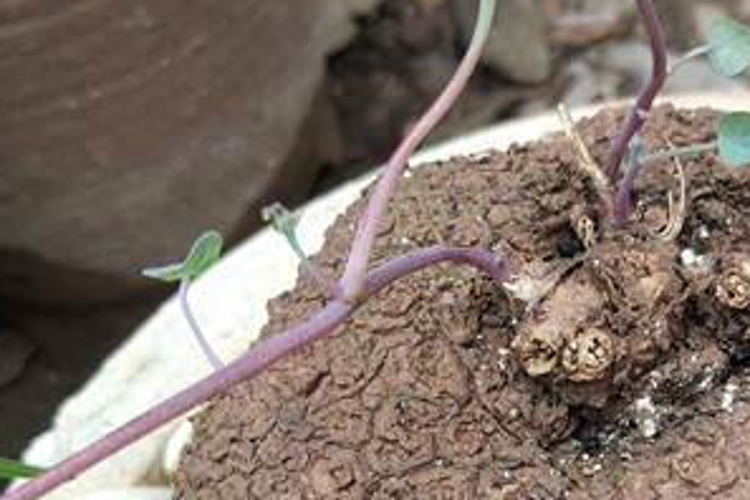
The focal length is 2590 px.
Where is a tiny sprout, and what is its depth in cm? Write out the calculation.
Pixel: (183, 279)
Endpoints: (203, 231), (210, 367)
Span in the image = sqrt((210 - 203)^2 + (367 - 231)^2) = 136 px
Real span ≈ 2.1 cm
Depth = focal length * real span / span in the image = 2590 * 2.1 / 136 = 40.0 cm
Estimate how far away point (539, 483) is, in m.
0.41
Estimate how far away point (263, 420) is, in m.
0.44
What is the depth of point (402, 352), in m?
0.43
